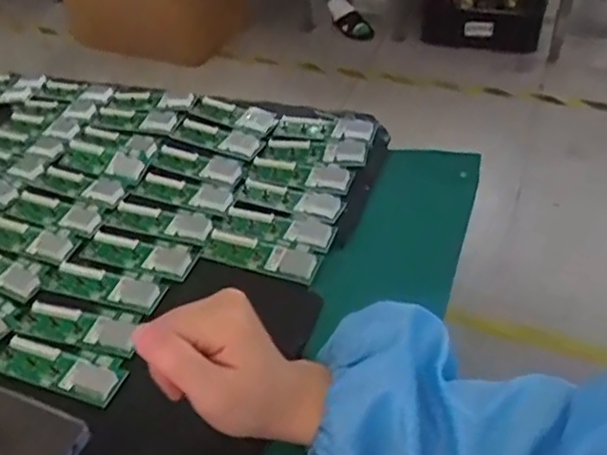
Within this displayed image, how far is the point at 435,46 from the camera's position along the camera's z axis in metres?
2.46

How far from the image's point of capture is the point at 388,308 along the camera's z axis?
0.39 m

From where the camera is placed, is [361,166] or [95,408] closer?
[95,408]

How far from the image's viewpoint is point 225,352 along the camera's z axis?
329mm

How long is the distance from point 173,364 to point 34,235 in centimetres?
30.3

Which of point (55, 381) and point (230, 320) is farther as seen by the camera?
point (55, 381)

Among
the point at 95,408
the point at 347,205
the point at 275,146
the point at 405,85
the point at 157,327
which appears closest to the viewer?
the point at 157,327

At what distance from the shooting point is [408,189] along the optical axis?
59.8cm

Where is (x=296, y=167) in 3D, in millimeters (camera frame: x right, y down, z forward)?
(-7, -57, 601)

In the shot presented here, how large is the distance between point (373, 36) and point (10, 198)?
7.226 ft

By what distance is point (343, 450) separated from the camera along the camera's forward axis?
1.107 feet

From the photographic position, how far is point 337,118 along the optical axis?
2.114 ft

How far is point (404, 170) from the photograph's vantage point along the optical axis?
0.60 metres

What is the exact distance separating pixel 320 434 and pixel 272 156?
0.33m

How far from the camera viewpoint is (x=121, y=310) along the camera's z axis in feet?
1.60

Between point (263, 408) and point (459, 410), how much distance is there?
10.9 cm

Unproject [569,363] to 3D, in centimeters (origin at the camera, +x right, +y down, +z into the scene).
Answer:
(55.8, 28.5, 134.6)

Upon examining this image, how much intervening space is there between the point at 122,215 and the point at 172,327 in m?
0.28

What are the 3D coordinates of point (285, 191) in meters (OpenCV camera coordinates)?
(-0.016, -0.033, 0.582)

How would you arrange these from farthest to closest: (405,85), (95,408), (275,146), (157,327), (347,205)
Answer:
(405,85) > (275,146) > (347,205) > (95,408) > (157,327)

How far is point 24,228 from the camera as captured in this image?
566 millimetres

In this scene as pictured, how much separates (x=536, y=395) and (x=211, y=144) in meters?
0.40

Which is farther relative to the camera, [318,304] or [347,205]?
[347,205]
